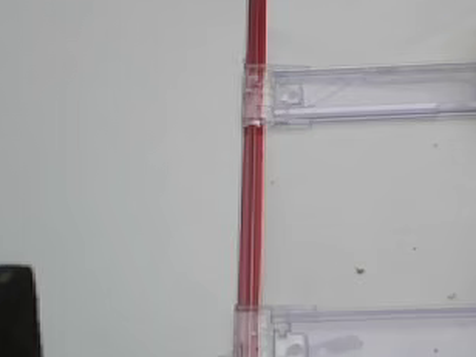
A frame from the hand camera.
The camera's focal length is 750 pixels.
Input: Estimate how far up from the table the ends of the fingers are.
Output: 215 millimeters.
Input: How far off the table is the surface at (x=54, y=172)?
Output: 0 millimeters.
